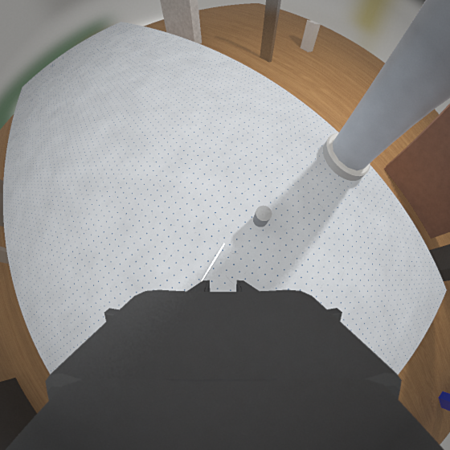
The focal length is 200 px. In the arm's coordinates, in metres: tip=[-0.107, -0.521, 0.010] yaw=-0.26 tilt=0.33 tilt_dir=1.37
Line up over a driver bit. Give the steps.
Driver bit: pixel (213, 262)
Where the gripper would land: (225, 285)
Gap right in the image ≈ -0.014 m
Gap up in the image ≈ 0.029 m
Image right, in the arm's axes = (cos(yaw), sin(yaw)) = (cos(-0.26), sin(-0.26)) = (0.966, -0.257)
Image up, in the arm's axes = (-sin(yaw), cos(yaw)) = (0.257, 0.966)
Move = gap right · image right + gap up · image up = -0.014 · (0.966, -0.257) + 0.029 · (0.257, 0.966) = (-0.006, 0.032) m
New position = tip + move = (-0.107, -0.521) + (-0.006, 0.032) = (-0.113, -0.489) m
Length of the move = √((-0.006)² + 0.032²) = 0.033 m
Already lined up (within 0.02 m)? 0.033 ≥ 0.02, so no
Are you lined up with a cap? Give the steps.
Cap: pixel (262, 216)
Where the gripper would land: (225, 285)
Gap right in the image ≈ 0.046 m
Gap up in the image ≈ 0.080 m
Image right, in the arm's axes = (cos(yaw), sin(yaw)) = (cos(-0.26), sin(-0.26)) = (0.966, -0.257)
Image up, in the arm's axes = (-sin(yaw), cos(yaw)) = (0.257, 0.966)
Move = gap right · image right + gap up · image up = 0.046 · (0.966, -0.257) + 0.080 · (0.257, 0.966) = (0.065, 0.065) m
New position = tip + move = (-0.107, -0.521) + (0.065, 0.065) = (-0.042, -0.456) m
Length of the move = √(0.065² + 0.065²) = 0.092 m
Lined up (within 0.02 m)? 0.092 ≥ 0.02, so no
